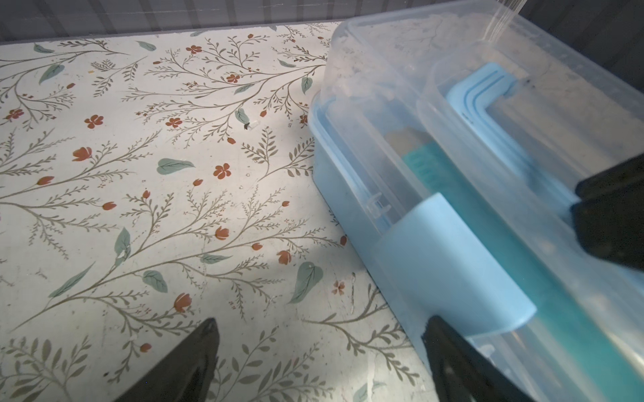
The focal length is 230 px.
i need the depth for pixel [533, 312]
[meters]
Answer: It's about 0.068 m away.
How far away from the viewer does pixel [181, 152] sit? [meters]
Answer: It's about 0.223 m away.
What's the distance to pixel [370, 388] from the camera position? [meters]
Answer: Looks like 0.151 m.
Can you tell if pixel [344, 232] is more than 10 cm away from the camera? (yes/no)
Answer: Yes
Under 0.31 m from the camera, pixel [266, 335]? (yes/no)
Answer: Yes
